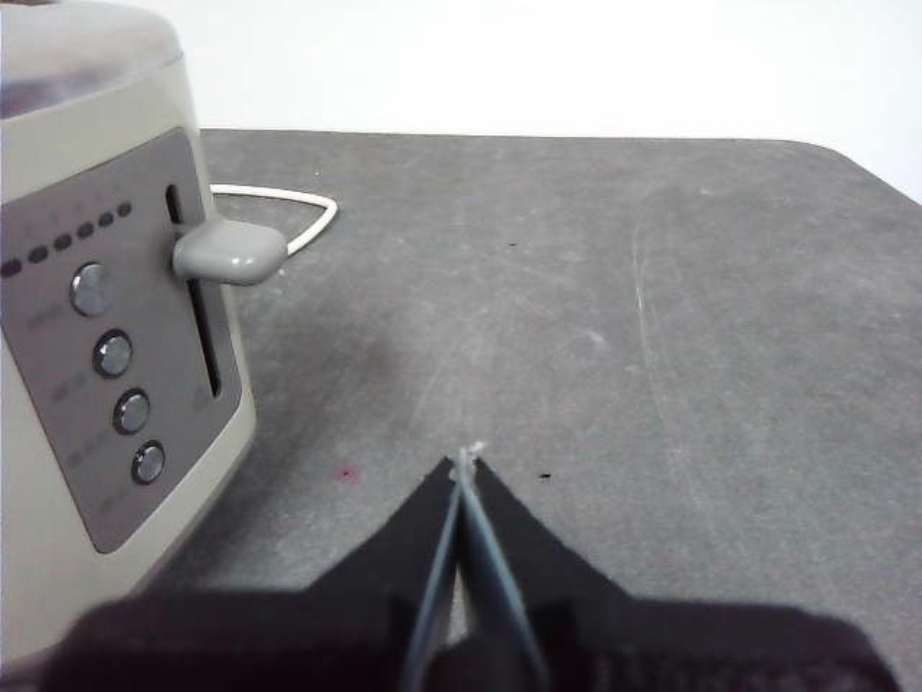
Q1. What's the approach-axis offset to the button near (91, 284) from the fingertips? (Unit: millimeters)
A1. Projected onto the approach axis, the distance from the fingertips to the button near (91, 284) comes to 49mm.

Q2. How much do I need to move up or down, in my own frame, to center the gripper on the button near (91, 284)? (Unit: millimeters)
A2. In the end effector frame, the vertical misalignment between the approach axis and the button near (91, 284) is 25mm up.

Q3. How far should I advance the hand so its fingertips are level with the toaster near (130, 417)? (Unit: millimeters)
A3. Depth-wise, along the approach, the toaster near (130, 417) lies in front of the fingers by 55mm.

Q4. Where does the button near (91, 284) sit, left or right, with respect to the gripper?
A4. With the gripper as reference, the button near (91, 284) sits to the left.

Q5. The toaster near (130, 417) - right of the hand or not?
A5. No.

